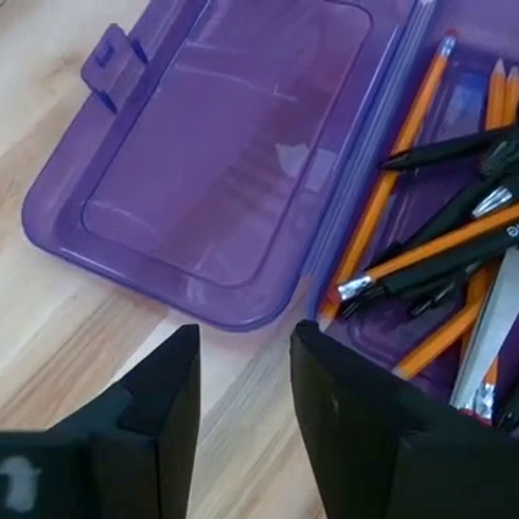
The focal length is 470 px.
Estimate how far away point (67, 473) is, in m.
0.035
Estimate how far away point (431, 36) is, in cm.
24.5
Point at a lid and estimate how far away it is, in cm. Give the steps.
Position in the image: (182, 193)
Opposite edges: (87, 60), (362, 180)
Span in pixels = sqrt((362 - 87)^2 + (180 - 60)^2) = 300 px
Actual span: about 15.2 cm
Distance from the camera = focal length * actual span / span in pixels = 470 * 15.2 / 300 = 23.8 cm
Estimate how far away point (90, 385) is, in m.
0.216
